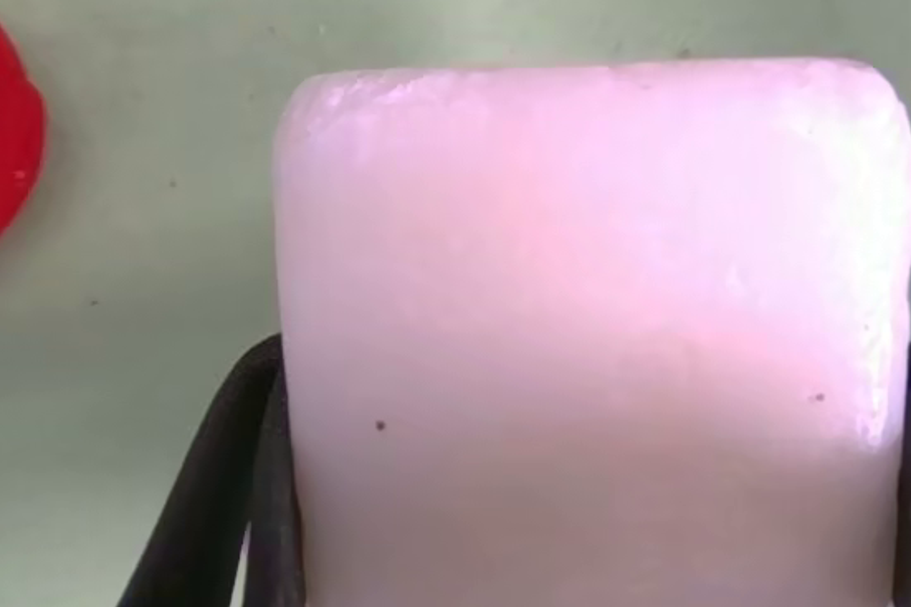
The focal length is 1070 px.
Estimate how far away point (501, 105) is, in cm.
9.4
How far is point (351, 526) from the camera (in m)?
0.10
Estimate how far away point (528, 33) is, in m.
0.19
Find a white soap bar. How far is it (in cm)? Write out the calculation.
Pixel: (594, 247)
Edges: (299, 480), (898, 460)
Span in the image = √((898 − 299)² + (480 − 460)²) = 599 px
Actual span ≈ 5.7 cm
Depth = focal length × actual span / span in the image = 1070 × 5.7 / 599 = 10.2 cm
